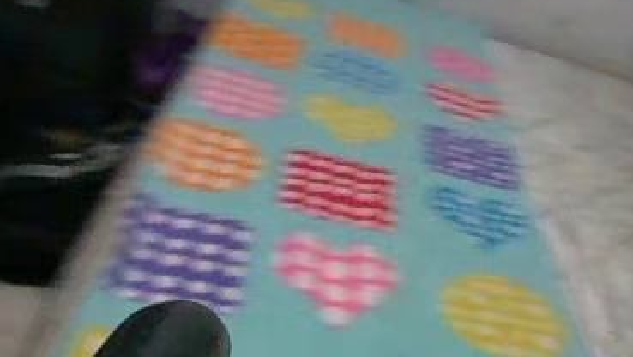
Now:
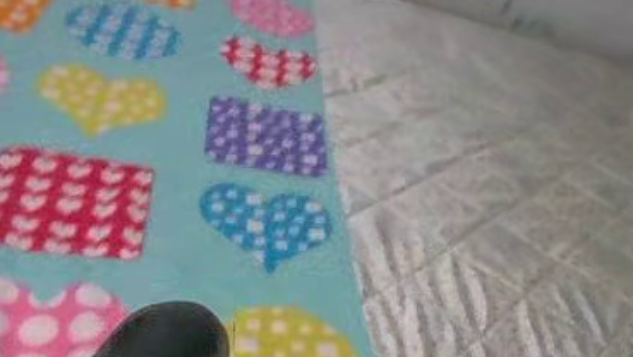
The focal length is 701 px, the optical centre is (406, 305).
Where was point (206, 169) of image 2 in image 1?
[430, 175]
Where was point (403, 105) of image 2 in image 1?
[570, 142]
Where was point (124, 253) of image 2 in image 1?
[384, 227]
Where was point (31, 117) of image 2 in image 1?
[305, 130]
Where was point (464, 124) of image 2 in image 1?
[620, 160]
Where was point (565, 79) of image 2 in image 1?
out of view
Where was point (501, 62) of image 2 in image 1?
out of view
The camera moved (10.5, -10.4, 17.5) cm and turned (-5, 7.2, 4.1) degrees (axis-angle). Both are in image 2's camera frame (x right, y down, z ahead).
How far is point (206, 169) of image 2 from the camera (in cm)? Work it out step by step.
Match in image 1: (430, 175)
Lens distortion: small
Without the rotation = (430, 175) rotated by (5, -7.2, -4.1) degrees = (329, 112)
Disparity in x = 329 − 206 = 123 px
Pixels from centre = 329 − 406 = -77 px
Depth = (focal length × move right − pixels from centre × move ahead) ÷ disparity = (701 × 10.5 − (-77) × 17.5) ÷ 123 = (7360.5 − (-1347.5)) ÷ 123 = 8708 ÷ 123 = 70.8 cm
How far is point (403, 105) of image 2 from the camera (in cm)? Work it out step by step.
Match in image 1: (570, 142)
Lens distortion: small
Without the rotation = (570, 142) rotated by (5, -7.2, -4.1) degrees = (468, 72)
Disparity in x = 468 − 403 = 65 px
Pixels from centre = 468 − 406 = 62 px
Depth = (focal length × move right − pixels from centre × move ahead) ÷ disparity = (701 × 10.5 − 62 × 17.5) ÷ 65 = (7360.5 − 1085) ÷ 65 = 6275.5 ÷ 65 = 96.5 cm
